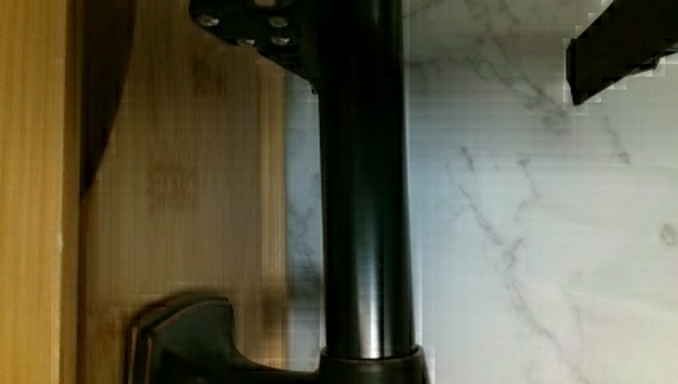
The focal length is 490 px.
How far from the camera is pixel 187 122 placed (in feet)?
0.45

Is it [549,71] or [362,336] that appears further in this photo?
[549,71]

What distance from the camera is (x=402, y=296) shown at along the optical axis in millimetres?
115

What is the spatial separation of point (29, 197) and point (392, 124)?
0.242ft

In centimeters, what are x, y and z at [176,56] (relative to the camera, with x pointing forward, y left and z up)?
(13.4, 4.6, 3.5)

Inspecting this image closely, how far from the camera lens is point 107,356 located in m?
0.10

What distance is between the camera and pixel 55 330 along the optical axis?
8.2 cm

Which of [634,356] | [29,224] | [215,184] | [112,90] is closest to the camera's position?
[29,224]

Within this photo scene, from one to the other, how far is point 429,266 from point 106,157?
0.13m

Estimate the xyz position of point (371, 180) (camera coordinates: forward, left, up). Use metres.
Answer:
(0.113, -0.006, 0.002)

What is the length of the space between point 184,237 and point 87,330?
1.61 inches

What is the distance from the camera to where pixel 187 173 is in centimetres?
13.6

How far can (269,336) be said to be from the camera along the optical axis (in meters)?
0.19

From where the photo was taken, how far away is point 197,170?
0.463 feet

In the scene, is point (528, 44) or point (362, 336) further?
point (528, 44)

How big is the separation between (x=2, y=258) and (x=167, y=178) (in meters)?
0.05

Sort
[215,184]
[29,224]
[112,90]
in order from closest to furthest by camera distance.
[29,224]
[112,90]
[215,184]

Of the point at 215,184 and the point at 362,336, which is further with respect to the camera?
the point at 215,184

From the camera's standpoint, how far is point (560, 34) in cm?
19.7

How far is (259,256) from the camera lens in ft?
0.60

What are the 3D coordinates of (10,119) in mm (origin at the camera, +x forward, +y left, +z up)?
(86, 58, 12)

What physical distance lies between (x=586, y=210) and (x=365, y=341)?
4.80 inches

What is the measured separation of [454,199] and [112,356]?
0.14 meters
